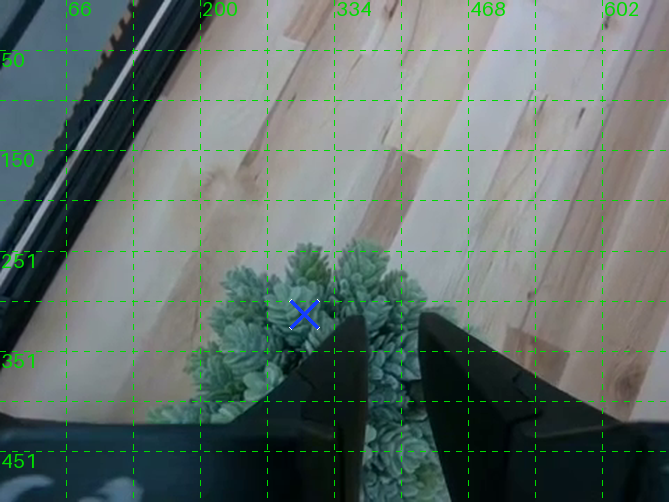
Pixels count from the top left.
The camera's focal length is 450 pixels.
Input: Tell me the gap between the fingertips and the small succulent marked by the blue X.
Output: Approximately 0.073 m.
